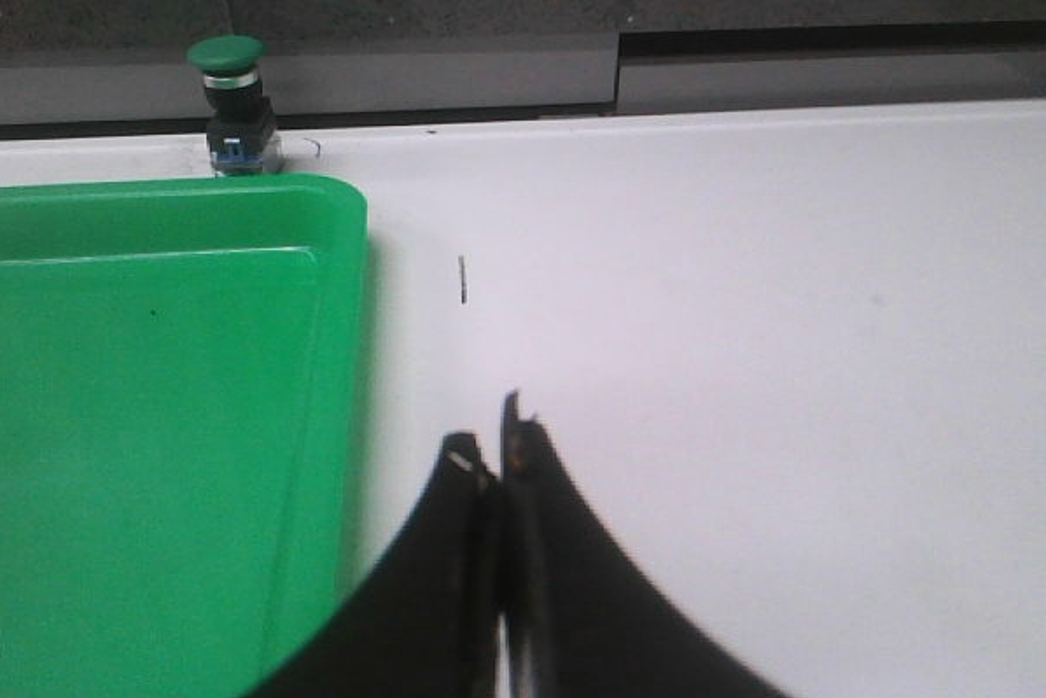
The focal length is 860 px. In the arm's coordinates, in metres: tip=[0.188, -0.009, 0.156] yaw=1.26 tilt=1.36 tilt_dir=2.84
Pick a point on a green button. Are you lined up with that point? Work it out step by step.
Green button: at (228, 53)
Where the gripper would land, going straight down: below the image
Gap right in the image ~ -0.135 m
Gap up in the image ~ 0.343 m
Image right, in the arm's axes = (cos(yaw), sin(yaw)) = (cos(1.26), sin(1.26)) = (0.306, 0.952)
Image up, in the arm's axes = (-sin(yaw), cos(yaw)) = (-0.952, 0.306)
Move = gap right * image right + gap up * image up = -0.135 * (0.306, 0.952) + 0.343 * (-0.952, 0.306) = (-0.368, -0.024) m
Target = tip + move = (0.188, -0.009) + (-0.368, -0.024) = (-0.180, -0.033) m
Distance to move = sqrt((-0.368)**2 + (-0.024)**2) = 0.369 m
Lined up (within 0.02 m)? 0.369 >= 0.02, so no
